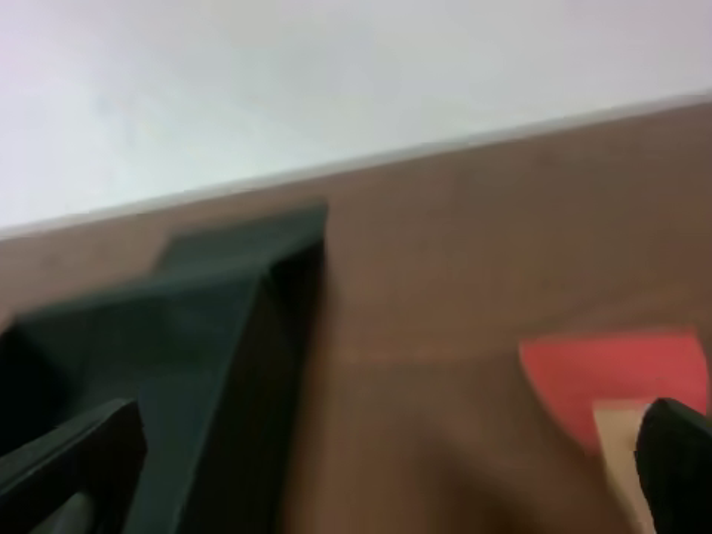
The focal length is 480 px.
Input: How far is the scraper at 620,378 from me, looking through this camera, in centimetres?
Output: It's about 26.3 cm away.
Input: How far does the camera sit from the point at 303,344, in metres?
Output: Approximately 0.369 m.
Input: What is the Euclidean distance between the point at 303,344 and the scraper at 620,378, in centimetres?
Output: That's roughly 21.5 cm.
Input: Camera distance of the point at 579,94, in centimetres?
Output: It's 53.0 cm away.
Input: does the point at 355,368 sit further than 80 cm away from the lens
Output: Nope.
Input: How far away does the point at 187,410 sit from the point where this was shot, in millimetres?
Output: The depth is 344 mm.
